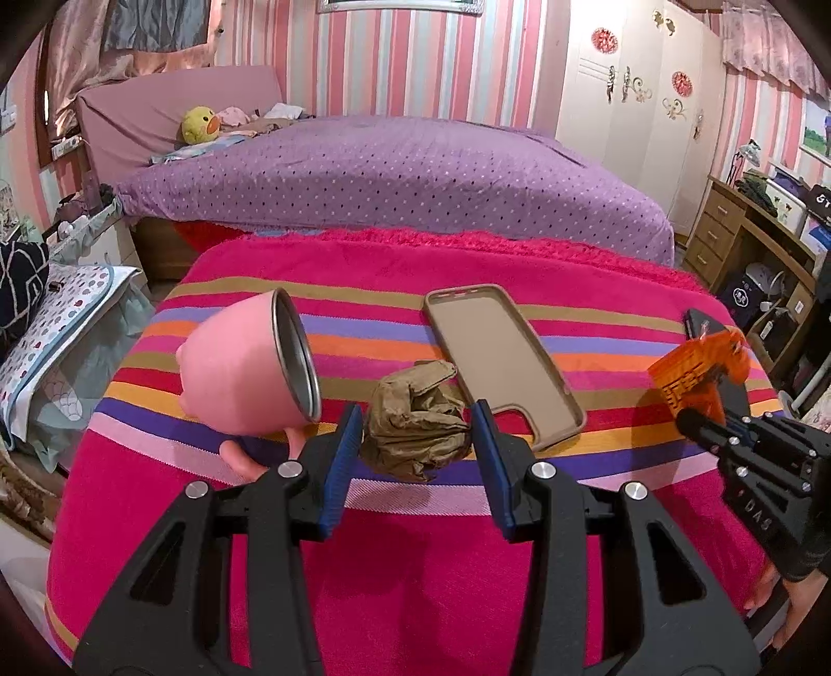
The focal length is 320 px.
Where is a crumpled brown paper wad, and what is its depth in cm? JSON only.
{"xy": [415, 431], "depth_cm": 10.3}
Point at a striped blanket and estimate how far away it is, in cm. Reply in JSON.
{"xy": [390, 572], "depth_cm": 12.4}
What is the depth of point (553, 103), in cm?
171.4
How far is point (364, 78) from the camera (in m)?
2.021
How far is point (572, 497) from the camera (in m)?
0.061
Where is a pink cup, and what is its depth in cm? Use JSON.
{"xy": [243, 375], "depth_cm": 13.4}
